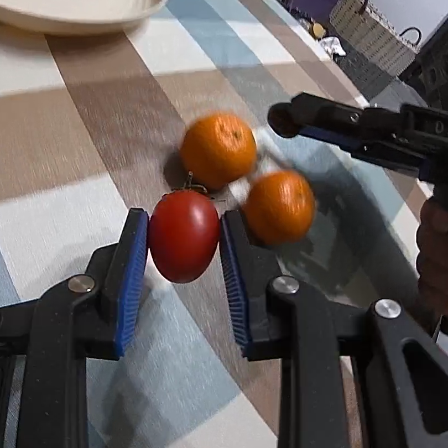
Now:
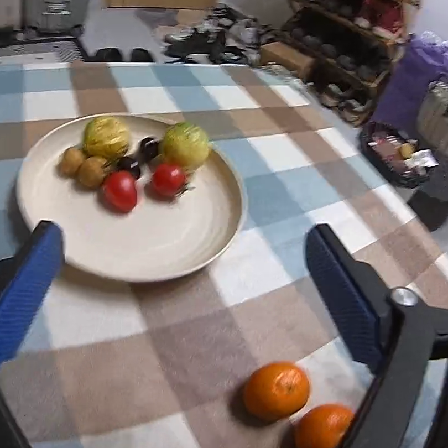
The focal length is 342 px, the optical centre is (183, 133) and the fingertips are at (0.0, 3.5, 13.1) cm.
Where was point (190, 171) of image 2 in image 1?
out of view
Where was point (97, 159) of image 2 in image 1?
out of view
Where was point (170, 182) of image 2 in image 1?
out of view
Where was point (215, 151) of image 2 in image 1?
out of view
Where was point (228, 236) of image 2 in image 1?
[152, 8]
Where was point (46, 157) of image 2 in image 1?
out of view
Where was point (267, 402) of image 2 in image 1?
[211, 149]
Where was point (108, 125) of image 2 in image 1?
out of view
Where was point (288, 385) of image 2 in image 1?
[233, 134]
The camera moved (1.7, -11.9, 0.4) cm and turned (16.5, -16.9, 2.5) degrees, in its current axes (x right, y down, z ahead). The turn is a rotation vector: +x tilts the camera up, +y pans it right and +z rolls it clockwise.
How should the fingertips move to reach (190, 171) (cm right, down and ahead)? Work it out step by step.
Match in image 1: out of view, so can't triangulate
Estimated depth: about 36.5 cm
Right of the camera = (x - centre x) * depth / focal length = (190 - 183) * 36.5 / 342 = 0.7 cm
Down from the camera = (y - centre y) * depth / focal length = (171 - 133) * 36.5 / 342 = 4.1 cm
From the fingertips = (right, down, depth) - fingertips = (0.7, 4.1, 36.5) - (0.0, 3.5, 13.1) = (0.7, 0.6, 23.4) cm
Between the fingers? no
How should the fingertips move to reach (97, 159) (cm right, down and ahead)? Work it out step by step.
Match in image 1: out of view, so can't triangulate
Estimated depth: about 33.5 cm
Right of the camera: about -8.7 cm
Down from the camera: about 2.6 cm
From the fingertips = (right, down, depth) - fingertips = (-8.7, 2.6, 33.5) - (0.0, 3.5, 13.1) = (-8.7, -0.9, 20.4) cm
Between the fingers? no
